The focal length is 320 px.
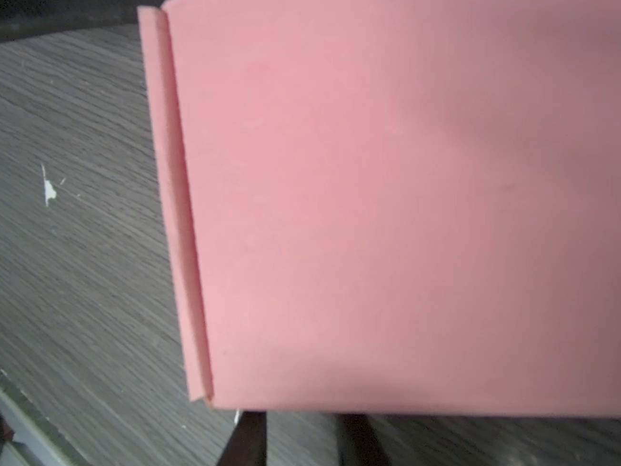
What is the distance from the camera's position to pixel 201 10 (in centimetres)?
8.4

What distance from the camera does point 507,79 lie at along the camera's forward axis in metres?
0.06

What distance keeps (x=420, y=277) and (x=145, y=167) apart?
0.13m

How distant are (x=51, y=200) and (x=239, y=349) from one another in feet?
0.49

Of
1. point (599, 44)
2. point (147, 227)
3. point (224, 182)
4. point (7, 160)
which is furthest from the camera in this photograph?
point (7, 160)

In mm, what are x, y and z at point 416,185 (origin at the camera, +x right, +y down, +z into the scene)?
(22, -9, 68)

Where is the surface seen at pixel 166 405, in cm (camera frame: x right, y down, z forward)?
(-6.2, 6.9, 13.8)

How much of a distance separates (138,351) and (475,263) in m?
0.14

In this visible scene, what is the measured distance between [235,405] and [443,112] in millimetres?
79

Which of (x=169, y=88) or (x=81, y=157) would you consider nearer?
(x=169, y=88)

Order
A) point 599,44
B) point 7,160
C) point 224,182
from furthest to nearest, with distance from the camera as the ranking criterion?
point 7,160 > point 224,182 > point 599,44

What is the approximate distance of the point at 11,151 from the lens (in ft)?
0.56

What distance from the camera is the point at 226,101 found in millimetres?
82

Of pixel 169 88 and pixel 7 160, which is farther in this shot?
pixel 7 160

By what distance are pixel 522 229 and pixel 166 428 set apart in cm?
15.0

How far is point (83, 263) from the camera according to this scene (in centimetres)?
15.4

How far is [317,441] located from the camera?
0.383 feet

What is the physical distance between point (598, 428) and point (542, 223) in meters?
0.07

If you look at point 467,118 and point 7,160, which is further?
point 7,160

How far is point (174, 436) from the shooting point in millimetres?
137

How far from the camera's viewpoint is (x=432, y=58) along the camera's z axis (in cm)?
6.7

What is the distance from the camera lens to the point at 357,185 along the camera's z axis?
7.2cm

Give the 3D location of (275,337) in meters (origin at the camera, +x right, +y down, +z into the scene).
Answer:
(-0.009, 0.023, 0.076)
